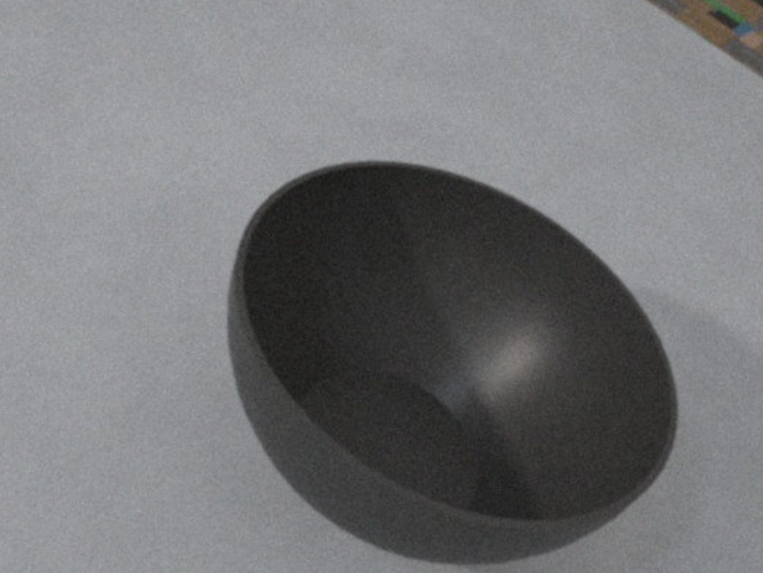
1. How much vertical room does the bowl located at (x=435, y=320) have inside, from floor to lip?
6 centimeters
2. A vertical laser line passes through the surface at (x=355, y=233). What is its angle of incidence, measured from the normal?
69 deg
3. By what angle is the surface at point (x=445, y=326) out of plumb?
40 deg
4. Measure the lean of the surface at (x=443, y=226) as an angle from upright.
18 deg
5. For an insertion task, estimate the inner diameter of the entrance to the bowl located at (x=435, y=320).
13 centimeters
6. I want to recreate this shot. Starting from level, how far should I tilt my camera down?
41 deg
